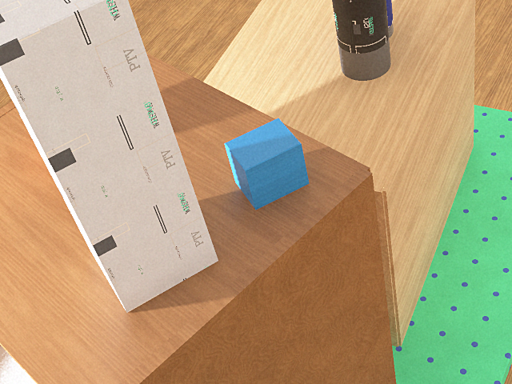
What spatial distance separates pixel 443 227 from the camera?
1117 millimetres

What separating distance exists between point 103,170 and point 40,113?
0.056 m

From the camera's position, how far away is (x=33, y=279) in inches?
21.89

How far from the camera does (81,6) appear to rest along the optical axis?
38.3 centimetres

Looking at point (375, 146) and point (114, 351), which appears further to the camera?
point (375, 146)

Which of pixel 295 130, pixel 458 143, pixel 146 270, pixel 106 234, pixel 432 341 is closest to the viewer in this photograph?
pixel 106 234

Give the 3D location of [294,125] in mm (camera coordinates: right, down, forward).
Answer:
(44, -77, 898)

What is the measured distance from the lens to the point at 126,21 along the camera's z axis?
397mm

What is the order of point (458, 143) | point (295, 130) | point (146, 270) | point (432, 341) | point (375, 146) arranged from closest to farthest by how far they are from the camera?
point (146, 270) → point (295, 130) → point (375, 146) → point (432, 341) → point (458, 143)

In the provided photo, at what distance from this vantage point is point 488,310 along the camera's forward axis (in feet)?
3.322

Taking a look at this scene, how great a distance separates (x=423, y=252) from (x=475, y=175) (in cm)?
21.9

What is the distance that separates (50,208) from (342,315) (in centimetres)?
24.4

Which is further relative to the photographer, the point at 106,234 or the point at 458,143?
the point at 458,143

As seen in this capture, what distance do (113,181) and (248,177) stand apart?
11.8cm

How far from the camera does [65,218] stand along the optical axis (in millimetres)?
594

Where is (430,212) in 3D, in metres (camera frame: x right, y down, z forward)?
(0.225, 0.026, 1.014)

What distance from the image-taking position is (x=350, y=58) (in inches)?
36.00

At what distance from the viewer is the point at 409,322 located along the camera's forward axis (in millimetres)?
1017

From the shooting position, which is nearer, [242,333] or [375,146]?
[242,333]

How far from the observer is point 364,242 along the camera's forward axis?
60.2 centimetres

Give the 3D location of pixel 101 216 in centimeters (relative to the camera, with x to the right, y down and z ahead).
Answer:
(-9.1, 1.4, 46.0)

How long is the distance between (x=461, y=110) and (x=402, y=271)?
27.8 cm

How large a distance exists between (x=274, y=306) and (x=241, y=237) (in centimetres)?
5.4
